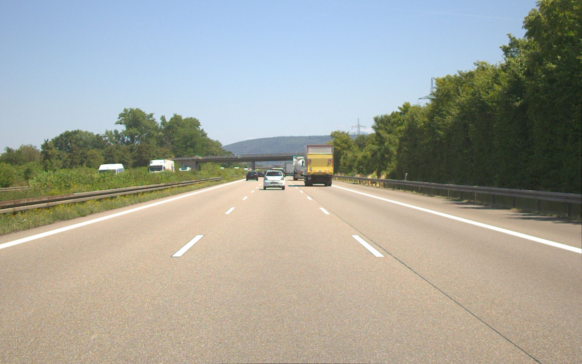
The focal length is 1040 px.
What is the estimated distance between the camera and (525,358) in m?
8.48

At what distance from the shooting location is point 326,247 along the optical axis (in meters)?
20.1

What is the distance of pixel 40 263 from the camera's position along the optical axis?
54.9 ft

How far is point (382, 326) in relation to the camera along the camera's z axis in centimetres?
1020

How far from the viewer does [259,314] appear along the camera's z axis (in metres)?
10.9

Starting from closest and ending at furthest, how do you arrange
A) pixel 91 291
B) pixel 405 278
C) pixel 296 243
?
pixel 91 291
pixel 405 278
pixel 296 243

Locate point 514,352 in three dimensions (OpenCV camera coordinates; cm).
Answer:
(190, 146, 873)

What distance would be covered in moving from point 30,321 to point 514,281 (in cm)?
695

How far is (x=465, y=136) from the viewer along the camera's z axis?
231ft

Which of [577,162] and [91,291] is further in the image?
[577,162]

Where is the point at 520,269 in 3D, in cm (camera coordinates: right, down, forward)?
(359, 140, 1614)

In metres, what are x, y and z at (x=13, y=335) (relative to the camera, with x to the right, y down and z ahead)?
(-2.53, 1.43, 9.54)

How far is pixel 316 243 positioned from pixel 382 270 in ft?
19.7

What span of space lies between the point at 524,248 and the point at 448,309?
9.08 metres

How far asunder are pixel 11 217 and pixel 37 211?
497 cm

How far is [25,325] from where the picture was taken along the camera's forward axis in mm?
10132

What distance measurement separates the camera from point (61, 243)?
829 inches

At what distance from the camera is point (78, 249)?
19.7 metres

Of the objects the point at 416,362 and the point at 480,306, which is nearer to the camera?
the point at 416,362

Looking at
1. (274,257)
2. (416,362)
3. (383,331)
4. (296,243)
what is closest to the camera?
(416,362)

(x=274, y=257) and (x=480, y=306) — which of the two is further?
(x=274, y=257)

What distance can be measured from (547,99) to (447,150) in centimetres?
3076

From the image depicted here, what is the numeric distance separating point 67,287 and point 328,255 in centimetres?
608
